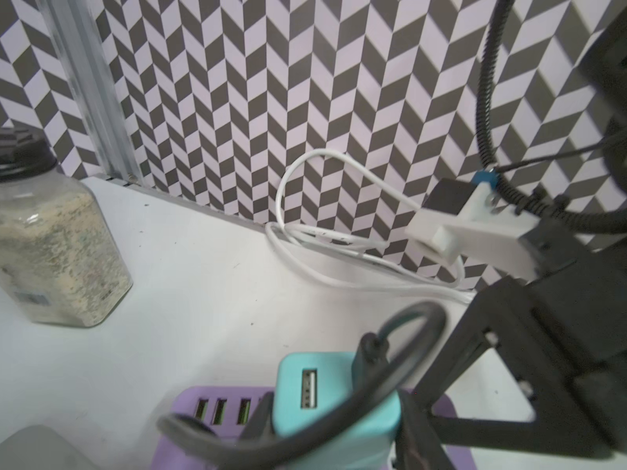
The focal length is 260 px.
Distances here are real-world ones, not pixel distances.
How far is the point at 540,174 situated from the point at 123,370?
0.39 m

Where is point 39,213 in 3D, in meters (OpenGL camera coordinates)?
(-0.157, 0.011, -0.155)

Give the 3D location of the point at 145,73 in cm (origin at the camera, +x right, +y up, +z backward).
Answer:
(-22.4, 20.1, -36.5)

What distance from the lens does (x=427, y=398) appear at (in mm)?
133

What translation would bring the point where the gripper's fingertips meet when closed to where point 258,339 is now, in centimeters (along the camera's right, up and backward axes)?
(-4.5, -2.3, -11.2)

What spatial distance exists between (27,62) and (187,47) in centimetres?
16.6

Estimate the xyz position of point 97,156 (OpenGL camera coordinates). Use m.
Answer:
(-0.302, 0.102, -0.379)

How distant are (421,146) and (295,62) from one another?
0.538ft

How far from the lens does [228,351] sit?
7.69 inches

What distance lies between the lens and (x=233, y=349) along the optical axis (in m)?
0.20

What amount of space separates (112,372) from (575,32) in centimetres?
42.3

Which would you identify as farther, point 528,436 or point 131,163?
point 131,163

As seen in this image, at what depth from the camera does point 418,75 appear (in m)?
0.26

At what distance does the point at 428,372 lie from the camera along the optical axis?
137mm

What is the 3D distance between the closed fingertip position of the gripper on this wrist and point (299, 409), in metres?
0.02

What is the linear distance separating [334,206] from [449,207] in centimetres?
20.6

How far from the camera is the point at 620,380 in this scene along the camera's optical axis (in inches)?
2.90

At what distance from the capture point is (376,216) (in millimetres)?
351

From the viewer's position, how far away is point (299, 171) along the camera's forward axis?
0.36 meters

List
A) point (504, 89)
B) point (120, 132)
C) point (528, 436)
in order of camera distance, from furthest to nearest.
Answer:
point (120, 132) > point (504, 89) > point (528, 436)

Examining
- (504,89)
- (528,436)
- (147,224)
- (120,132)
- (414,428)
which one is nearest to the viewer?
(414,428)

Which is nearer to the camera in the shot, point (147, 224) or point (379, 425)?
point (379, 425)

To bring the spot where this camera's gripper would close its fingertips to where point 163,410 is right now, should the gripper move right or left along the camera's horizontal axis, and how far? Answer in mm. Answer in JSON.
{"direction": "left", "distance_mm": 94}

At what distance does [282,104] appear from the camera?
0.33m

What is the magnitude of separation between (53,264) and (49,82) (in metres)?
0.28

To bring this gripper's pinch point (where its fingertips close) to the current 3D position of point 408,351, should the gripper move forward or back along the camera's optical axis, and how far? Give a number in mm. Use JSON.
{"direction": "back", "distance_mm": 20}

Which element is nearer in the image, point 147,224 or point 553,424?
point 553,424
